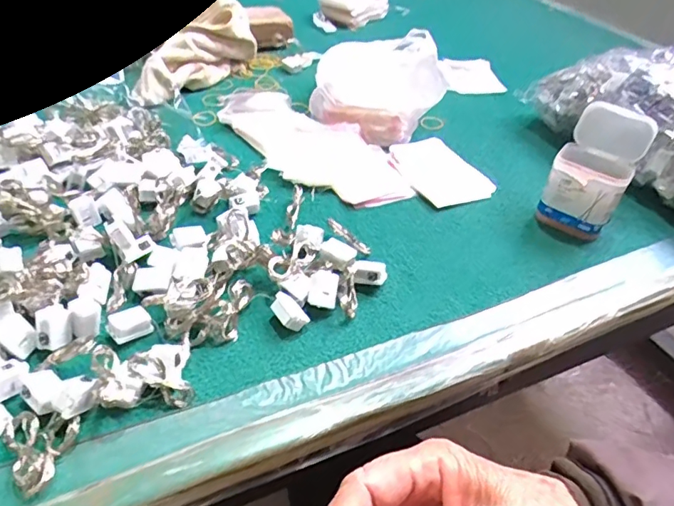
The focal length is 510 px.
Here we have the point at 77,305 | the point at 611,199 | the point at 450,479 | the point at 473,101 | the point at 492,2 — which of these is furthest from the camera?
the point at 492,2

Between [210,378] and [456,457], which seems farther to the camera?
[210,378]

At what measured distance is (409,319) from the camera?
398mm

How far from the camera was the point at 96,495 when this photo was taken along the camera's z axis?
0.927ft

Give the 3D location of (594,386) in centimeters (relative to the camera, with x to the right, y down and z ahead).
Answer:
(54.0, 28.0, 106.9)

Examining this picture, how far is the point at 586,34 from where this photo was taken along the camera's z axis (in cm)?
90.1

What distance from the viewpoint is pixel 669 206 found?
20.74 inches

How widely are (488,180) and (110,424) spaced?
0.418 meters

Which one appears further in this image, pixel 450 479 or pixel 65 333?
pixel 65 333

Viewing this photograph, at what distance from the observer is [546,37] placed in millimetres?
1005

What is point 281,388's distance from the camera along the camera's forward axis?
343 mm

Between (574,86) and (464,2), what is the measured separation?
686 mm

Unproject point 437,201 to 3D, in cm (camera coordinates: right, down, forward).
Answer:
(10.1, -5.2, 51.3)

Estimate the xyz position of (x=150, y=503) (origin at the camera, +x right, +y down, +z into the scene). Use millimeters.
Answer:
(-107, 143, 291)

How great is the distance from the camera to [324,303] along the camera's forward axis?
38.9cm

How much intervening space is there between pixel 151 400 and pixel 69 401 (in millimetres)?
49

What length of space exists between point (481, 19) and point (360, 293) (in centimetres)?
96.9

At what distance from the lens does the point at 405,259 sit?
1.483 feet

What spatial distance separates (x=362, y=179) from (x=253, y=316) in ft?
0.707

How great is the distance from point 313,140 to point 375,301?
0.233 metres

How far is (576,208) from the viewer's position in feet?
1.552

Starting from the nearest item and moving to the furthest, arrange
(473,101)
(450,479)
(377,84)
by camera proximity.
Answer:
1. (450,479)
2. (377,84)
3. (473,101)

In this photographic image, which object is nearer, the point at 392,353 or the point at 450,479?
the point at 450,479
